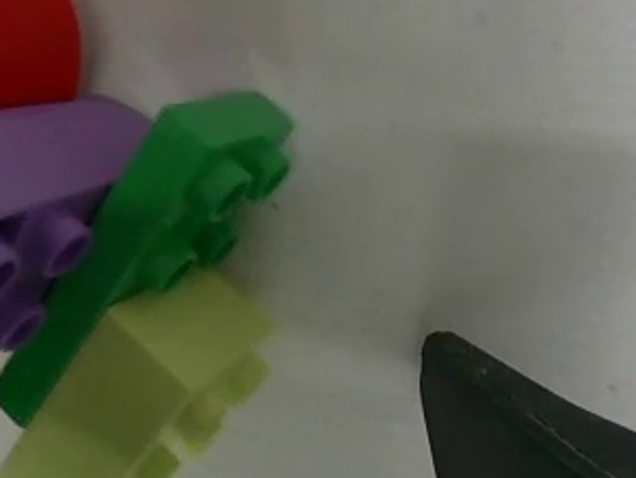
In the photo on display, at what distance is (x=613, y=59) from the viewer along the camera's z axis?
13.3cm

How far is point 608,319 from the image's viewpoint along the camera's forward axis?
0.481 ft

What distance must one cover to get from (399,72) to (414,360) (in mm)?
52

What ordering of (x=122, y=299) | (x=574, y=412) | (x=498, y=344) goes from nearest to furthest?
(x=574, y=412) → (x=122, y=299) → (x=498, y=344)

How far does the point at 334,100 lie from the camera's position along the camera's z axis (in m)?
0.144

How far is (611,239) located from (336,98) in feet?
0.162

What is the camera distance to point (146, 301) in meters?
0.137

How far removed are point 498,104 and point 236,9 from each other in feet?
0.149

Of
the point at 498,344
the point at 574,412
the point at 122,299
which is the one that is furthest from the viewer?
the point at 498,344

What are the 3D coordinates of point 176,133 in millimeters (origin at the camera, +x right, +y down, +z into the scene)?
(-20, -15, 119)

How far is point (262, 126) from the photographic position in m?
0.136

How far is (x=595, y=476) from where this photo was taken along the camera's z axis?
87mm

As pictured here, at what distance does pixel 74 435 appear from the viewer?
0.452 feet

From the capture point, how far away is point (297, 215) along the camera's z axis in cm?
15.3

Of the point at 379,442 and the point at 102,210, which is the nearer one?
the point at 102,210

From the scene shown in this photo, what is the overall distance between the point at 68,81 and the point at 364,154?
0.051 m

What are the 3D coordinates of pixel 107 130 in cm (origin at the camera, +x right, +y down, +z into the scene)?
(-3.5, -1.8, 13.8)

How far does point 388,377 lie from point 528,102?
5.5 cm

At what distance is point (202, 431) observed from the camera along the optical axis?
5.46 inches

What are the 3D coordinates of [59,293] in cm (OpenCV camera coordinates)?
(-4.1, 0.8, 13.1)

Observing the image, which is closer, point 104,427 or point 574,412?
point 574,412
